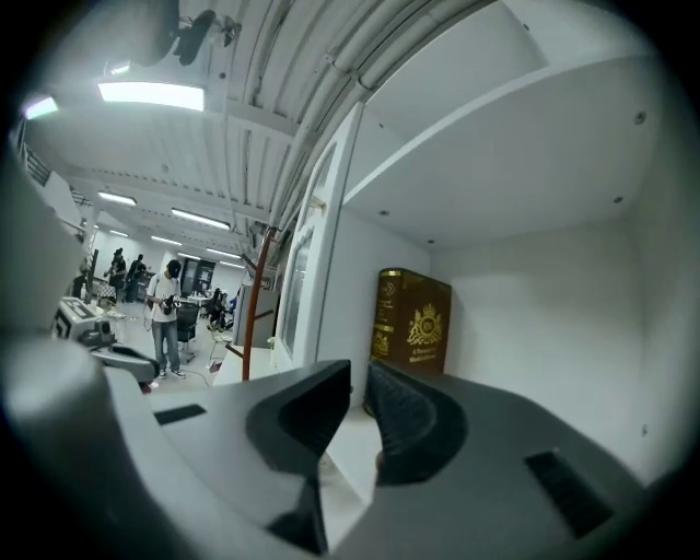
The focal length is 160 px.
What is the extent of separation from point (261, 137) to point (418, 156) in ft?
6.607

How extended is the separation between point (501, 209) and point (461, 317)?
0.192 metres

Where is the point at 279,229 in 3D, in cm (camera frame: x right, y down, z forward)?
(-122.7, -81.3, 249.3)

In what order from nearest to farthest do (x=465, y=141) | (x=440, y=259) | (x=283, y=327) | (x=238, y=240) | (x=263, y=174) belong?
(x=465, y=141), (x=440, y=259), (x=283, y=327), (x=263, y=174), (x=238, y=240)

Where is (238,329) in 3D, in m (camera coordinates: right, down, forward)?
(-1.622, 0.711, 1.985)

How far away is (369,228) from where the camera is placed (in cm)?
25.2

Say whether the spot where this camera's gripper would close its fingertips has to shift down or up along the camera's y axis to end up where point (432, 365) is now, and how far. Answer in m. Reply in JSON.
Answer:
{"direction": "down", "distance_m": 0.095}

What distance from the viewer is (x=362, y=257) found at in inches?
9.53

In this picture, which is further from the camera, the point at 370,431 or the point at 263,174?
the point at 263,174

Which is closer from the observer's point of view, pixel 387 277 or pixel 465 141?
pixel 465 141

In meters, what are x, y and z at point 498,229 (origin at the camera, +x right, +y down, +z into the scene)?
(0.221, -0.077, 0.202)

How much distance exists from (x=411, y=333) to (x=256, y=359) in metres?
1.855

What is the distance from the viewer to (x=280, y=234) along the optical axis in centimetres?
270.7

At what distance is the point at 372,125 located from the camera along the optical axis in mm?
292

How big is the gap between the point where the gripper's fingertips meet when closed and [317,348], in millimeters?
104

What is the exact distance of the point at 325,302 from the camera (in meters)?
0.207

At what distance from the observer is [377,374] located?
0.300ft

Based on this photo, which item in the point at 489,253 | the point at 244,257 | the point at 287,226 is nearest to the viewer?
the point at 489,253

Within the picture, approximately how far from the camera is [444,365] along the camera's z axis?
0.269 m

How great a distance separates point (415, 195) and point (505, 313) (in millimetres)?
228

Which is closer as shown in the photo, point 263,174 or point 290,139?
point 290,139

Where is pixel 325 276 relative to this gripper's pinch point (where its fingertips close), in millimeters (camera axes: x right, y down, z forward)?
(-31, -57, 104)

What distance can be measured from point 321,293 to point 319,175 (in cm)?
40.4

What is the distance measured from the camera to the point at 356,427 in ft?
0.574

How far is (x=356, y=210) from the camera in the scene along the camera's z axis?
0.234 metres

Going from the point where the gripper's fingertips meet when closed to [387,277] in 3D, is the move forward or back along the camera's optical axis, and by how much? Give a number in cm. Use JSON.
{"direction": "forward", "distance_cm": 12.9}

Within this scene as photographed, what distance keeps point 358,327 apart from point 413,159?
0.214 m
